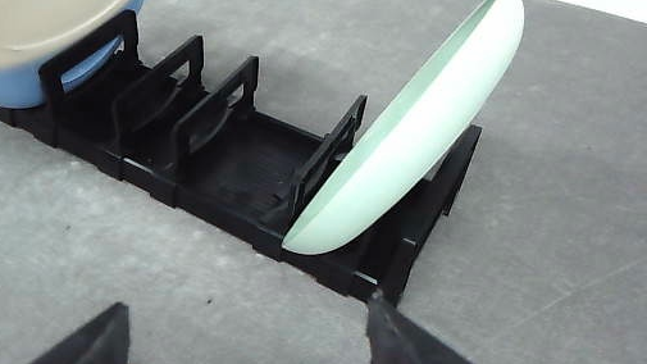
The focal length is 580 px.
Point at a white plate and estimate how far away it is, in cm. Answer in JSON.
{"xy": [434, 107], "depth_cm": 25.9}
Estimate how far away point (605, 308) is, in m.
0.380
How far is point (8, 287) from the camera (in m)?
0.386
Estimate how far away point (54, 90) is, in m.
0.448
